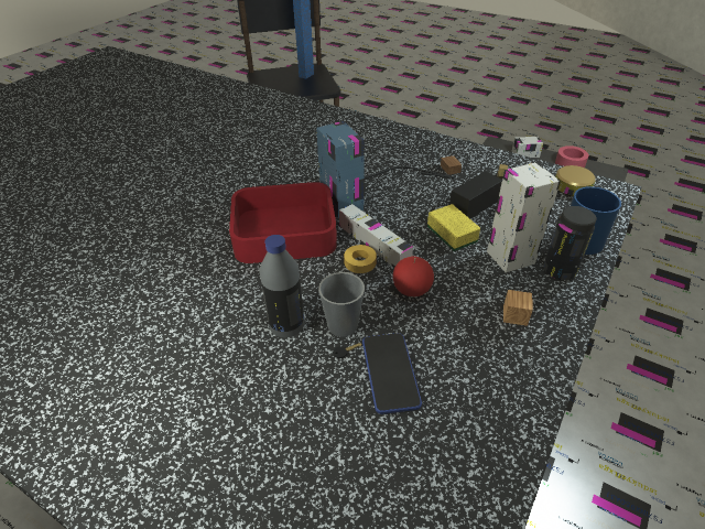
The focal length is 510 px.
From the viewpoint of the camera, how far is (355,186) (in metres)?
1.089

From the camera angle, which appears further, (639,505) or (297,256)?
(639,505)

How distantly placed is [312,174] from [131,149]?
1.641 feet

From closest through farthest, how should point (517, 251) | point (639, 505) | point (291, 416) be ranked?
point (291, 416), point (517, 251), point (639, 505)

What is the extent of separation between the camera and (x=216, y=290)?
96.1 centimetres

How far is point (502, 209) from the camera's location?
3.094 feet

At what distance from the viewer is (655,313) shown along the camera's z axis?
2.092 meters

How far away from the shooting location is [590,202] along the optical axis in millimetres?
1039

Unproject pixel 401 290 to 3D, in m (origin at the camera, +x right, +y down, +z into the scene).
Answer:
(0.087, 0.046, 0.918)

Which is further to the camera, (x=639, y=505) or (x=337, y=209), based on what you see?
(x=639, y=505)

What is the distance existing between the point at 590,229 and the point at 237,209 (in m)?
0.693

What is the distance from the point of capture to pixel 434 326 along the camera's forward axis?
0.890 meters

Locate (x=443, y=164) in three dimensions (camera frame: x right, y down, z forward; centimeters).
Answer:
(22.2, -24.4, 125.9)

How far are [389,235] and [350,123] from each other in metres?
0.560

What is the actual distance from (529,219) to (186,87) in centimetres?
121.4

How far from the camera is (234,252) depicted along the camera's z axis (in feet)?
3.354

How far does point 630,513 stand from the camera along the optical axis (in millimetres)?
1512
